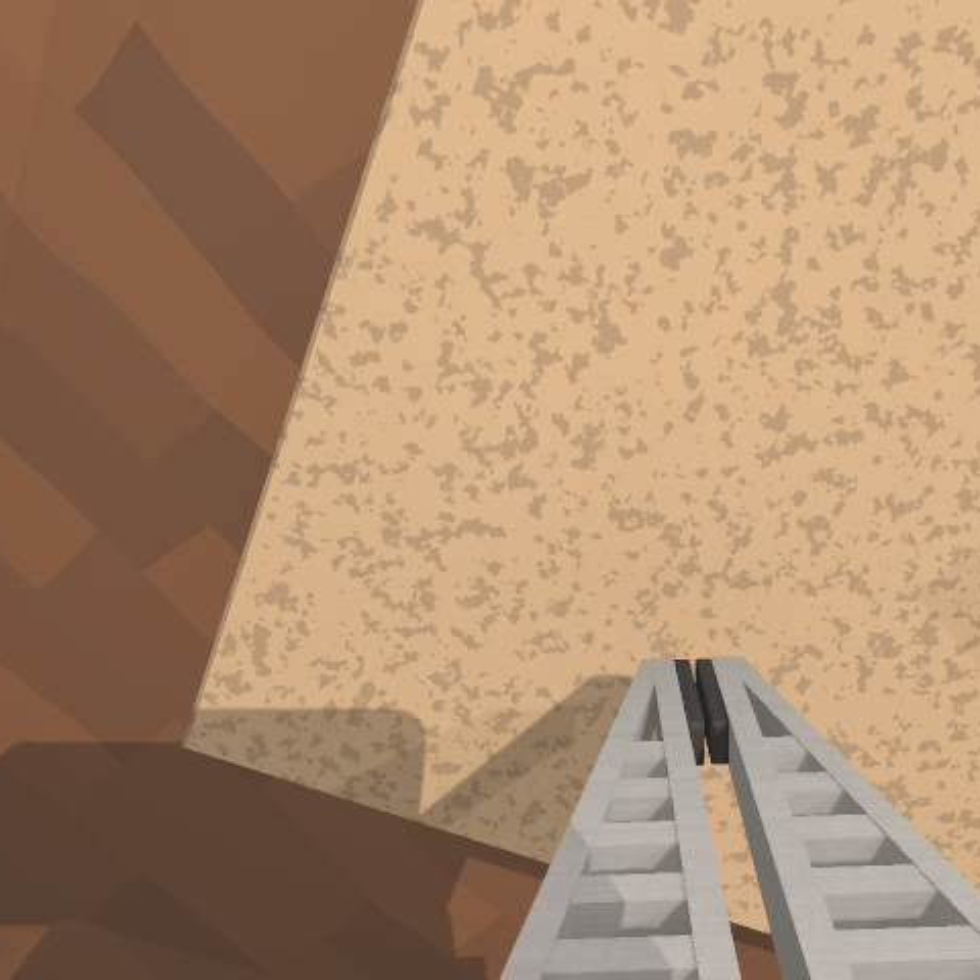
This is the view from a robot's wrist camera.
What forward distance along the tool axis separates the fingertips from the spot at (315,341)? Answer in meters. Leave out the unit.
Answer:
0.009
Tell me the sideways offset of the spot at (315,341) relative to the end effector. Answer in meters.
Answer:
left by 0.045
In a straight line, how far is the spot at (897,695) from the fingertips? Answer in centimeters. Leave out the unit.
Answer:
3.4
